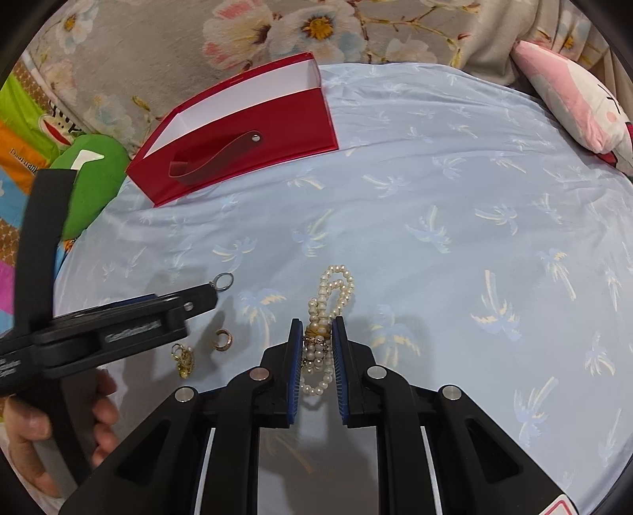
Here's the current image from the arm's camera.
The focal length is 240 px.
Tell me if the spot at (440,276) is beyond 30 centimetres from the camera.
no

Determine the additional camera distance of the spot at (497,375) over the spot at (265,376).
4.5 centimetres

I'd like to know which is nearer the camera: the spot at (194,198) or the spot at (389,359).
the spot at (389,359)

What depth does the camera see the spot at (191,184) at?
32.4 centimetres

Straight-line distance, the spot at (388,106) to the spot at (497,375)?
42.8 centimetres

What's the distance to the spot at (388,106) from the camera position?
35.7 centimetres

